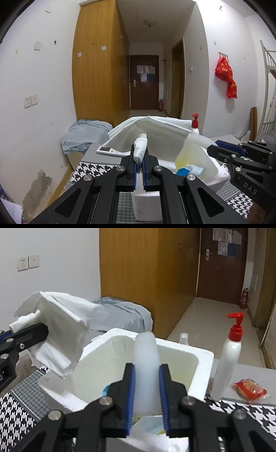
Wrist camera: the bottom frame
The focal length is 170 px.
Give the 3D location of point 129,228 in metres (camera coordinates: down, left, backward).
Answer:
(-0.916, 0.077, -1.184)

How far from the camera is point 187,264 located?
225.8cm

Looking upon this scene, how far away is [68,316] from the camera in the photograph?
133 millimetres

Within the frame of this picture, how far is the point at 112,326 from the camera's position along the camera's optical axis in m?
1.20

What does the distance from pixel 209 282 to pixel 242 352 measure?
6.980ft

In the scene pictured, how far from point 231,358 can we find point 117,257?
4.505 ft

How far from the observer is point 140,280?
1373mm

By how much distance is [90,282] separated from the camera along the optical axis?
1.45 metres

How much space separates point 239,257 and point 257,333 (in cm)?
174.6

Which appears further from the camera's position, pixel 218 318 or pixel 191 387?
pixel 218 318

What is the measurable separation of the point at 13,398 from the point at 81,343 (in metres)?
0.35

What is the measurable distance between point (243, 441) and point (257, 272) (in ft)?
10.86

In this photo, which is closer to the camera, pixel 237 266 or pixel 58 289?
pixel 58 289

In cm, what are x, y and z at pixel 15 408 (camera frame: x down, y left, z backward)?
(16.8, 29.0, -30.1)

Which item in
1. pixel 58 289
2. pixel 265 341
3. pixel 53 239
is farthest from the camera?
pixel 265 341

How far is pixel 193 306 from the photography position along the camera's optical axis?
3.04 m

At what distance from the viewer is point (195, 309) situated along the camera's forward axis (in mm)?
2912

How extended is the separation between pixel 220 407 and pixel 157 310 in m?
1.24

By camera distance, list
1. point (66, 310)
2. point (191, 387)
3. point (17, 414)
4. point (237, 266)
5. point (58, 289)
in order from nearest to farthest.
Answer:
1. point (66, 310)
2. point (191, 387)
3. point (17, 414)
4. point (58, 289)
5. point (237, 266)

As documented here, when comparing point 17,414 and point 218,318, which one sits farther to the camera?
point 218,318

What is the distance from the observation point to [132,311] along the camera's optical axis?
1.39 m

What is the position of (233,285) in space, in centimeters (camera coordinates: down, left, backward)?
(-114.3, -203.1, -306.9)

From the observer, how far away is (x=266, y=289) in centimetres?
192.4
